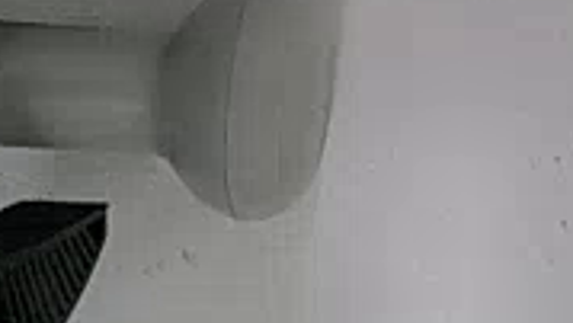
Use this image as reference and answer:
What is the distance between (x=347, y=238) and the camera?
0.261 meters

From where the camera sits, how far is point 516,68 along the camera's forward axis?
0.270 metres

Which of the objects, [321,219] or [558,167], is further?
[558,167]

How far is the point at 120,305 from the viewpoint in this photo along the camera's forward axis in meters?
0.237

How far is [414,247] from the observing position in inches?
10.73

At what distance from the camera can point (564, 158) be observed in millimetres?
288

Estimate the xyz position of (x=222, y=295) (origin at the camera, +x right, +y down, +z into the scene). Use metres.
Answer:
(-0.022, 0.046, 0.249)

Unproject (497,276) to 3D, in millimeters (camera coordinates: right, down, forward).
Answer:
(88, 48, 290)

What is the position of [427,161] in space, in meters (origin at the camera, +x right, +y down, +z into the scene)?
(0.054, 0.000, 0.265)

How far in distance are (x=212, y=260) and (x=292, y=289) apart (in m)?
0.033

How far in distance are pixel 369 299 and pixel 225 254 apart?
0.062 metres

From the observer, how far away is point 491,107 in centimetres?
27.0

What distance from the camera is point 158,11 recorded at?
0.218 m

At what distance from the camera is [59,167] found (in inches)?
8.66

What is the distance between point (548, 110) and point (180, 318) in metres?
0.165

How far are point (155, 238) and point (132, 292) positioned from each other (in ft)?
0.064

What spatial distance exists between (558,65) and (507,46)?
28 mm

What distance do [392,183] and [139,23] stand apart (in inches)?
4.31

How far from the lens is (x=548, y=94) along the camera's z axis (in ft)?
0.911
